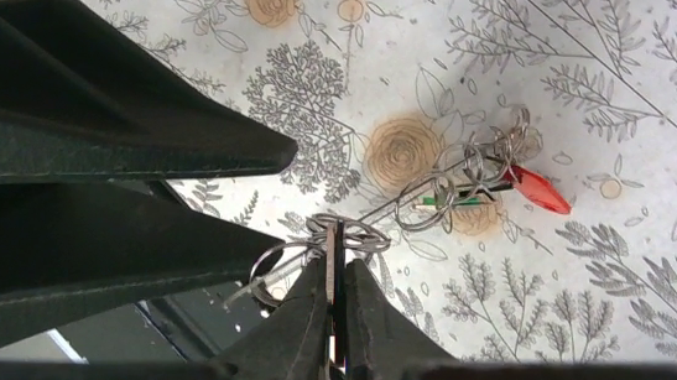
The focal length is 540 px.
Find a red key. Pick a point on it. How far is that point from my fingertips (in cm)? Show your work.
Where the fingertips would meet: at (337, 270), depth ≈ 14.9 cm
Red key: at (534, 186), depth ≈ 25.6 cm
Forward = object depth - fingertip depth = 25.6 - 14.9 = 10.7 cm
Right of the fingertips ≈ 9.3 cm
Down from the fingertips ≈ -2.7 cm
Distance = √(forward² + right² + down²) = √(10.7² + 9.3² + (-2.7)²) = 14.4 cm
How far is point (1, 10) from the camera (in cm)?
12.6
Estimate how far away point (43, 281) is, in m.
0.127
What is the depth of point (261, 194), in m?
0.294
